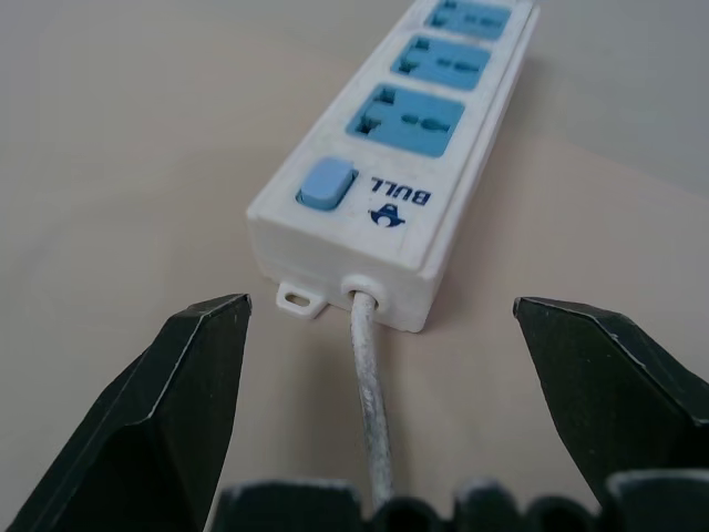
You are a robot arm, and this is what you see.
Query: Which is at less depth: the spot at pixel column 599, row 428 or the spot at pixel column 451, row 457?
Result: The spot at pixel column 599, row 428.
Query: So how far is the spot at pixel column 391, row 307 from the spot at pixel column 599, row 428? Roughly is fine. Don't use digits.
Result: Eight centimetres.
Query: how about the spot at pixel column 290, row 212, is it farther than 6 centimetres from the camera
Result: Yes.
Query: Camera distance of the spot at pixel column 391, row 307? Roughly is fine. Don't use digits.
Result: Fifteen centimetres.
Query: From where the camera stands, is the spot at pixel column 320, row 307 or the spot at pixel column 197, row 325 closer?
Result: The spot at pixel column 197, row 325.
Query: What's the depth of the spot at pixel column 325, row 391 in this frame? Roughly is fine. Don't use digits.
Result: Fourteen centimetres.
